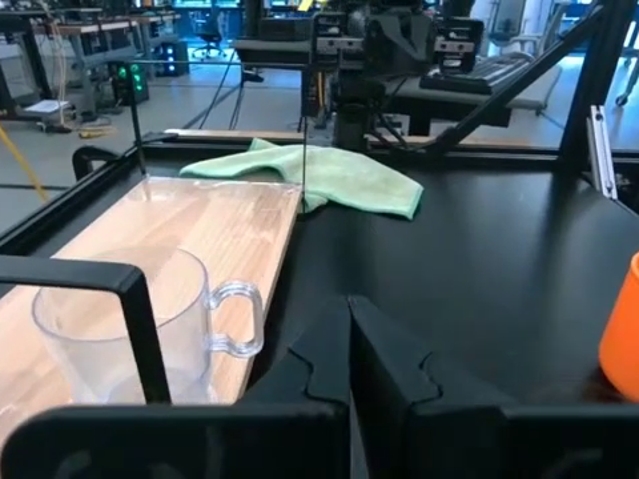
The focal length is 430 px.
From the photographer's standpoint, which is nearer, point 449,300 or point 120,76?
point 449,300

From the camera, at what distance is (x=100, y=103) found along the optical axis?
4.011 metres

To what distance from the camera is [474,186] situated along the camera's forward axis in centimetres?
62.4

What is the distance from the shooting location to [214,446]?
35mm

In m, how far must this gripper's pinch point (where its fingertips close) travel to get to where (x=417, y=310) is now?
0.280

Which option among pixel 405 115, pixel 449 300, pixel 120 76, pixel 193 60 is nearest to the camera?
pixel 449 300

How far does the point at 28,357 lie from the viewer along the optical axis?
0.258 m

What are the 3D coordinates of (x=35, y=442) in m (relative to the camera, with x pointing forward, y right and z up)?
(0.035, -0.024, -0.017)

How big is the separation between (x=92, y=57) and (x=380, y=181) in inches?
163.54

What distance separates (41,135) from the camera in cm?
360.4

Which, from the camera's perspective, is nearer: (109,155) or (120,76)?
(109,155)

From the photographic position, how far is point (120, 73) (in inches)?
155.73

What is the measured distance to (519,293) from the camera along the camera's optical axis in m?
0.401

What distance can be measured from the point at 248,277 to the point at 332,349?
29.3 centimetres

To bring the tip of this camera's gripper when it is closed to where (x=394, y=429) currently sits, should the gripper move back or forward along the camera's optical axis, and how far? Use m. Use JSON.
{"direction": "back", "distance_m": 0.044}

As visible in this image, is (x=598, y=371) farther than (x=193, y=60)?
No

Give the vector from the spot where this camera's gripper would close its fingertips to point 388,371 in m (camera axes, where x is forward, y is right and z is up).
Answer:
(-0.042, 0.004, -0.001)

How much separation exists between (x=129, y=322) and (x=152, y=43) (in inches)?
204.51

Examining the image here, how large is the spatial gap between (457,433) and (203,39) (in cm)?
523.7

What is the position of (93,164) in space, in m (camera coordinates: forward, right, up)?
(0.667, -0.355, 0.118)

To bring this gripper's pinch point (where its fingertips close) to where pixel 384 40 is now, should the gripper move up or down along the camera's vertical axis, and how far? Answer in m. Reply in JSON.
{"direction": "up", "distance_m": 0.215}

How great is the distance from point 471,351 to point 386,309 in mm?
77

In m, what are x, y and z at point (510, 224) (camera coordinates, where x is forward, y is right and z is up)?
(0.521, 0.228, 0.018)

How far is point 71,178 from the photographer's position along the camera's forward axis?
2788 millimetres

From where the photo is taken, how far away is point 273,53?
106.9 cm

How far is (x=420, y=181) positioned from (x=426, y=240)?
17.5 cm

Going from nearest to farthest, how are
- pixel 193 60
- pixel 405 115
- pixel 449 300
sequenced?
1. pixel 449 300
2. pixel 405 115
3. pixel 193 60
